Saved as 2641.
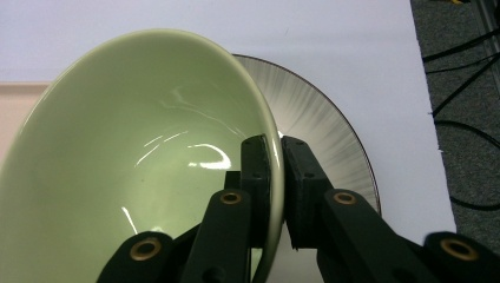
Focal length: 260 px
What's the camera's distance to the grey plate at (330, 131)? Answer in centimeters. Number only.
13.6

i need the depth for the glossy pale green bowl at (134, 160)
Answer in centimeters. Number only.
17.1

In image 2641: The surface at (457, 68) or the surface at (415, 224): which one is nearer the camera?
surface at (415, 224)

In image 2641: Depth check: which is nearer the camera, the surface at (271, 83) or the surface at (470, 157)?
surface at (271, 83)

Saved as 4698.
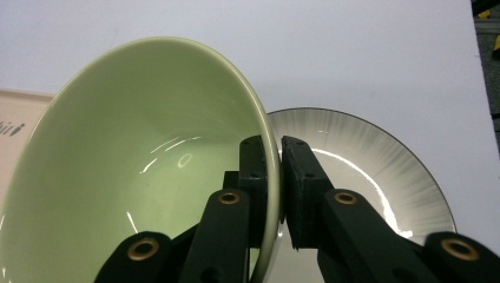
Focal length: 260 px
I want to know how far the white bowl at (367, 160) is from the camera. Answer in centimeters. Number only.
20.0

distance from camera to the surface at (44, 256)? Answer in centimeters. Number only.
12.5

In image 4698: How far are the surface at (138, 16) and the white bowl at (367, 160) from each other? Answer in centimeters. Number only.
37.3

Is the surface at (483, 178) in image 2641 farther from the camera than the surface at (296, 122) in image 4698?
Yes

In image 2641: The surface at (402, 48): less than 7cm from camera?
No

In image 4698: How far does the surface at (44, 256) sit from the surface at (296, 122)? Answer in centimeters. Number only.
18.1

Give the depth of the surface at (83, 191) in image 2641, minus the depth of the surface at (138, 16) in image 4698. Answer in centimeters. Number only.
-22.3

